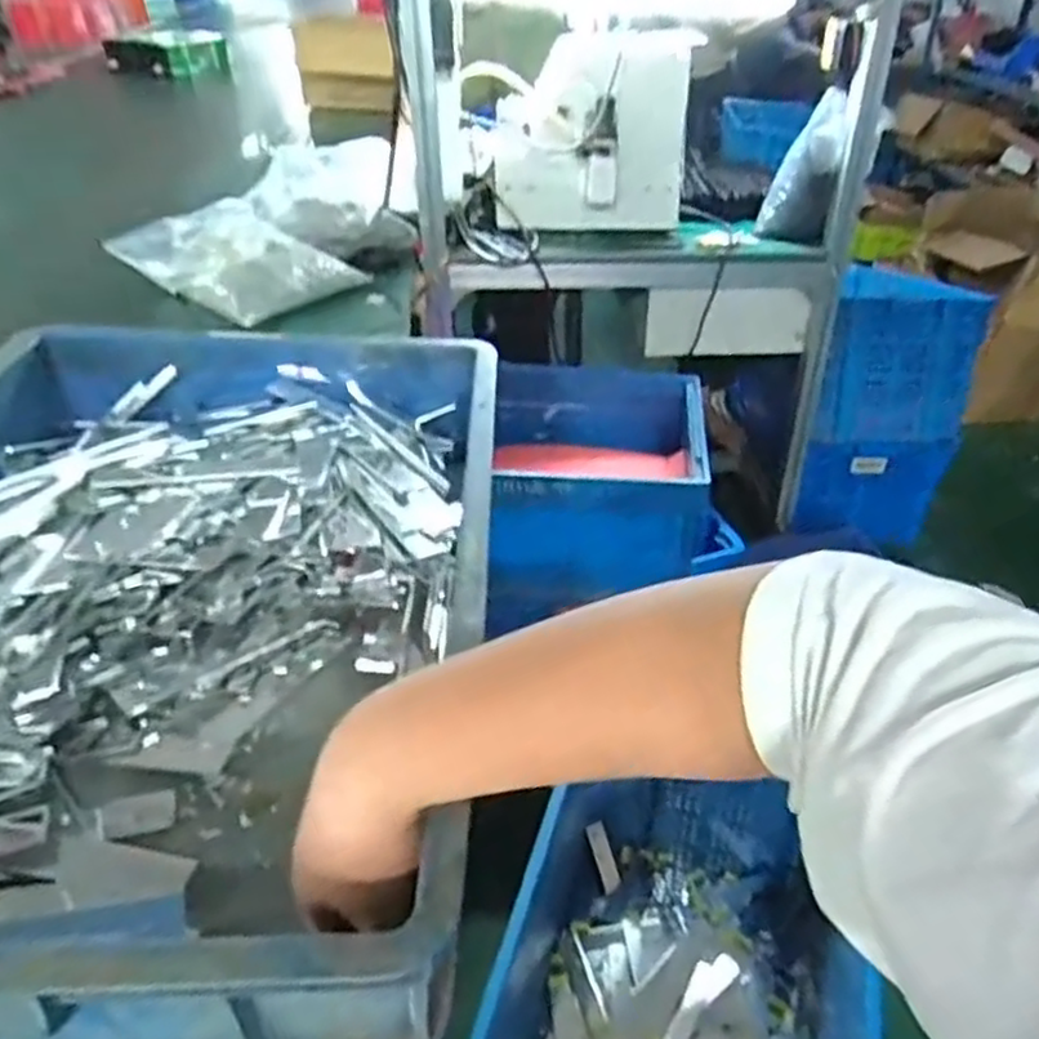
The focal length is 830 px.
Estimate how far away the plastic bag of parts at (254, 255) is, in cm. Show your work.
Edges: (102, 245), (371, 279)
Actual size ≈ 38.8 cm
Size in pixels = sqrt((371 - 102)^2 + (279 - 245)^2) = 271 px
Depth = focal length * actual size / size in pixels = 830 * 38.8 / 271 = 118.8 cm
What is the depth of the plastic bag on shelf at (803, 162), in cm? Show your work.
Edges: (836, 86), (785, 240)
Actual size ≈ 30.1 cm
Size in pixels = sqrt((836 - 785)^2 + (240 - 86)^2) = 162 px
Depth = focal length * actual size / size in pixels = 830 * 30.1 / 162 = 154.2 cm
